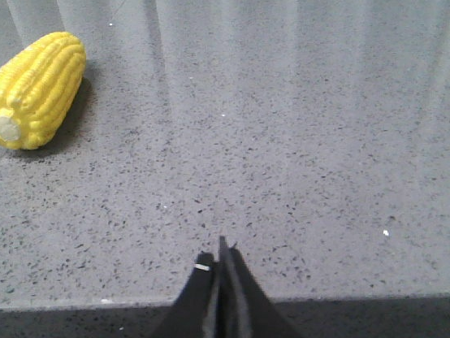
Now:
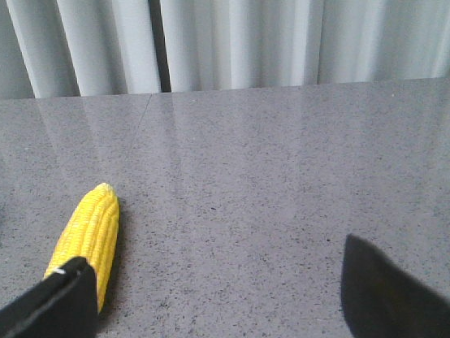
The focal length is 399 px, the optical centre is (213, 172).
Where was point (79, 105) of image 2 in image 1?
[52, 1]
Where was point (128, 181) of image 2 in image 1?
[101, 48]
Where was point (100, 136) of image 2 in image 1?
[72, 20]
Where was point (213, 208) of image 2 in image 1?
[195, 63]
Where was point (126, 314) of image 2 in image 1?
[89, 140]
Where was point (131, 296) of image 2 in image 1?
[97, 127]
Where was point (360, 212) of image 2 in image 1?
[362, 59]
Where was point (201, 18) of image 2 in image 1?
out of view
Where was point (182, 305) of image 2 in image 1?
[155, 131]
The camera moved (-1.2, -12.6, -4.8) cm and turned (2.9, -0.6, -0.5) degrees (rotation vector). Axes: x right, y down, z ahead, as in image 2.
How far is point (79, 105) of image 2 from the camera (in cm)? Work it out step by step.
Match in image 1: (52, 1)
Lens distortion: small
With the camera's turn undone = (52, 1) rotated by (-2.9, 0.6, 0.5) degrees = (61, 24)
Shift in y = 24 - 105 = -81 px
Pixels from centre = 24 - 172 = -148 px
Depth = (focal length * move down - pixels from centre * move ahead) / shift = (399 * (-12.6) - (-148) * (-4.8)) / (-81) = (-5027.4 - 710.4) / (-81) = -5737.8 / (-81) = 70.8 cm
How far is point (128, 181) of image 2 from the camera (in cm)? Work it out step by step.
Match in image 1: (101, 48)
Lens distortion: small
With the camera's turn undone = (101, 48) rotated by (-2.9, 0.6, 0.5) degrees = (108, 69)
Shift in y = 69 - 181 = -112 px
Pixels from centre = 69 - 172 = -103 px
Depth = (focal length * move down - pixels from centre * move ahead) / shift = (399 * (-12.6) - (-103) * (-4.8)) / (-112) = (-5027.4 - 494.4) / (-112) = -5521.8 / (-112) = 49.3 cm
